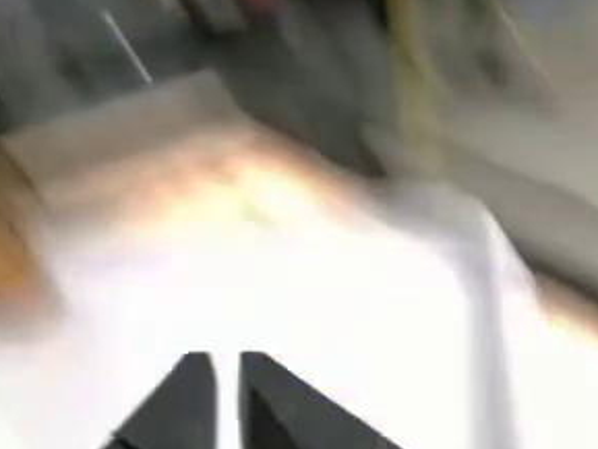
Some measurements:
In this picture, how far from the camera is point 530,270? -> 19.2 inches
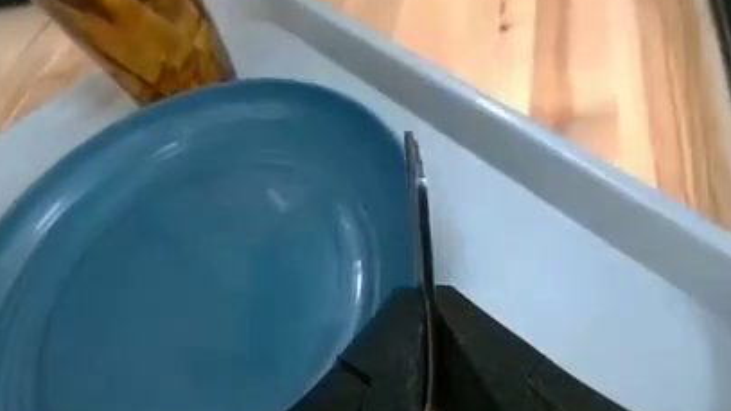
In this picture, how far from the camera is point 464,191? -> 11.0 inches
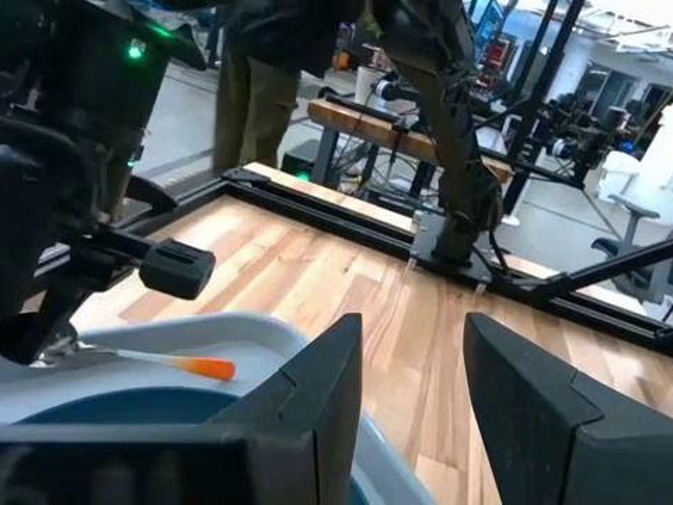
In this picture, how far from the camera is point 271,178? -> 32.2 inches
